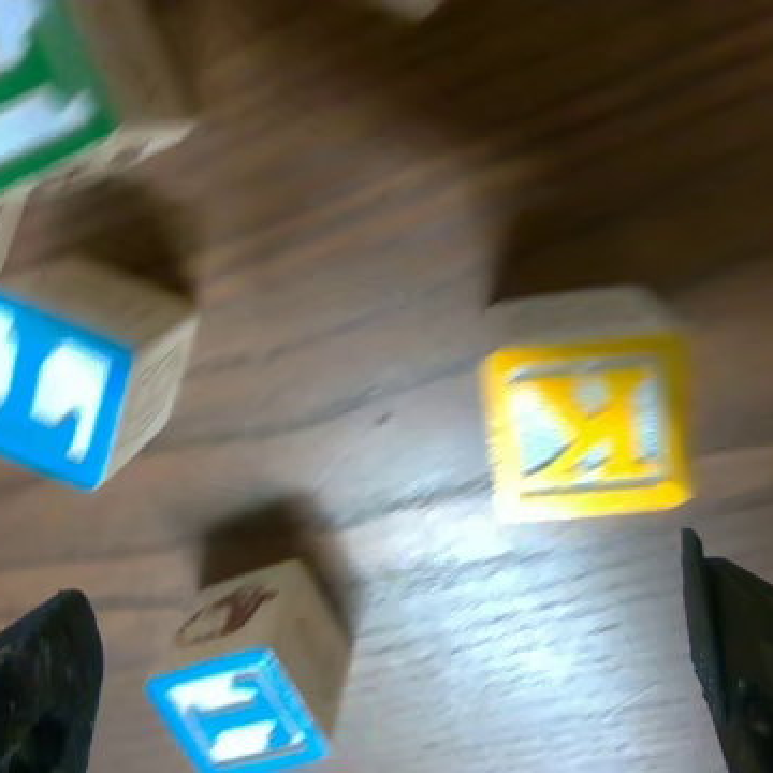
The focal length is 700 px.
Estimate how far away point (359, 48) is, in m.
0.123
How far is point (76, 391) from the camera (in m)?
0.121
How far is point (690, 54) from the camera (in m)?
0.116
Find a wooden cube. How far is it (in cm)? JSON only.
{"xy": [46, 86], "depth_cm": 10.4}
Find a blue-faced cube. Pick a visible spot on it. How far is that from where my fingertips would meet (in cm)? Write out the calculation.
Where the fingertips would meet: at (374, 639), depth ~ 9.5 cm
Blue-faced cube: at (245, 688), depth ~ 13.9 cm
Forward = object depth - fingertip depth = 13.9 - 9.5 = 4.4 cm
Right of the fingertips ~ -2.6 cm
Down from the fingertips ~ 2.6 cm
Distance = sqrt(forward**2 + right**2 + down**2) = sqrt(4.4**2 + (-2.6)**2 + 2.6**2) = 5.7 cm
